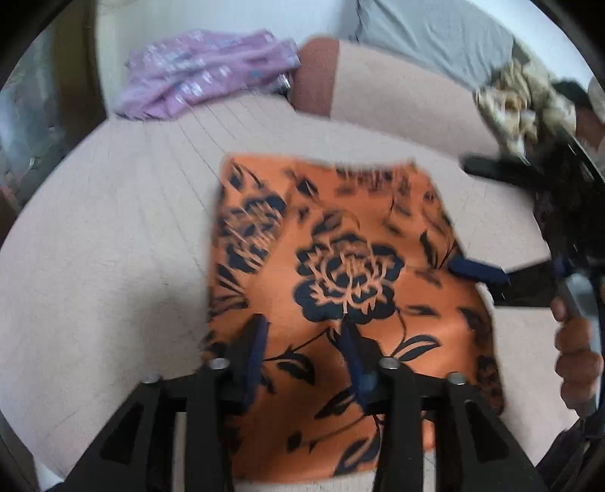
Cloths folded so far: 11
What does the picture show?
A gripper reaches toward a piece of orange fabric with dark flowers on a pale surface, with a bunched purple cloth and cushions behind it.

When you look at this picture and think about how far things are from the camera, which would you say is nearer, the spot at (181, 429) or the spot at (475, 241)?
spot at (181, 429)

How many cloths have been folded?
11 cloths have been folded so far.

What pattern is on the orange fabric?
Dark flowers and leaves.

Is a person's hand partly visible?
Yes, at the right edge.

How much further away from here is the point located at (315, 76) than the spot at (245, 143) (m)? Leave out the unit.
0.084

